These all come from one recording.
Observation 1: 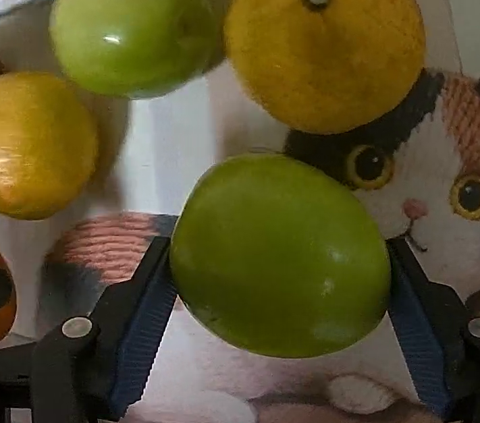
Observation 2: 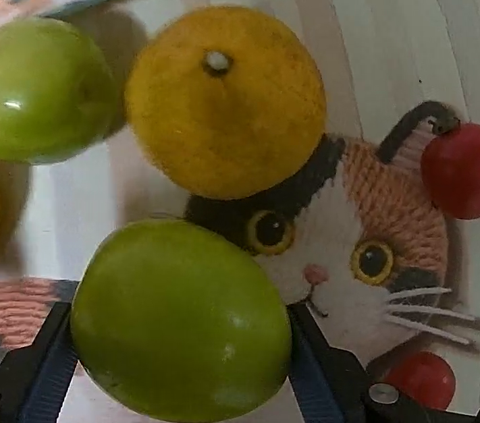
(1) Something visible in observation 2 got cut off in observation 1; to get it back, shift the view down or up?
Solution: Up
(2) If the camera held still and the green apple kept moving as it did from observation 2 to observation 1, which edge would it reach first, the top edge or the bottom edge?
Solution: The top edge
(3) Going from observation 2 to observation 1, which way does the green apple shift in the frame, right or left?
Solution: Right
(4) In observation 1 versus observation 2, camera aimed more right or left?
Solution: Left
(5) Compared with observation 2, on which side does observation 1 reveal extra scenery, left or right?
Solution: Left
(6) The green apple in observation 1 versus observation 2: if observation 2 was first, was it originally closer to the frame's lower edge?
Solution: Yes
